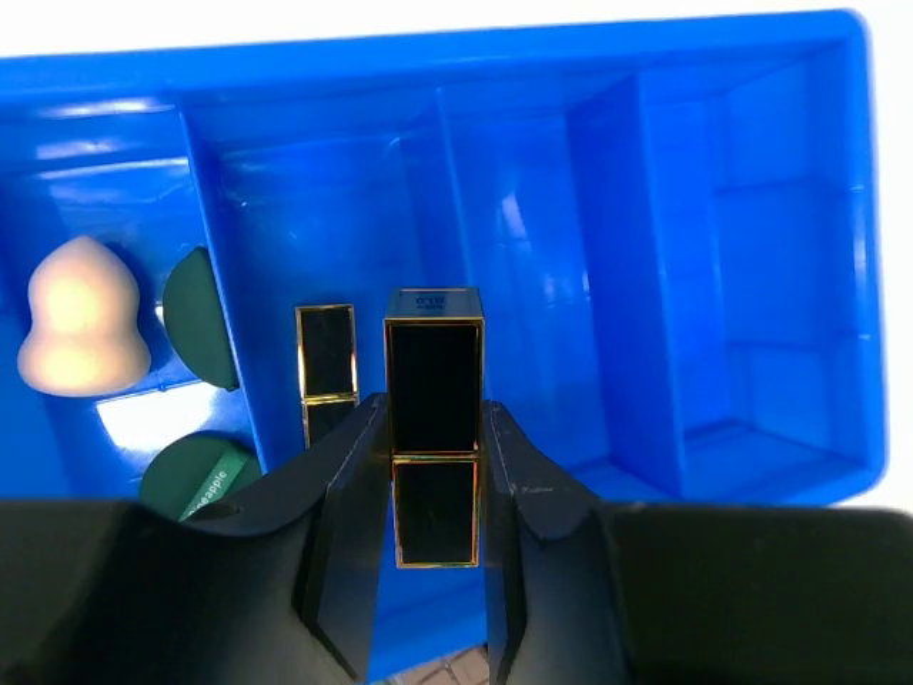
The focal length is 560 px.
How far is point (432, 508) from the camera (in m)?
0.143
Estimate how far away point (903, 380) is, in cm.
36.3
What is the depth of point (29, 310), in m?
0.206
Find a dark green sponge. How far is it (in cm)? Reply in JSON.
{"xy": [194, 321], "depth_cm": 21.5}
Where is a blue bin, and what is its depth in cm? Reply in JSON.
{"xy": [651, 191], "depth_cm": 22.0}
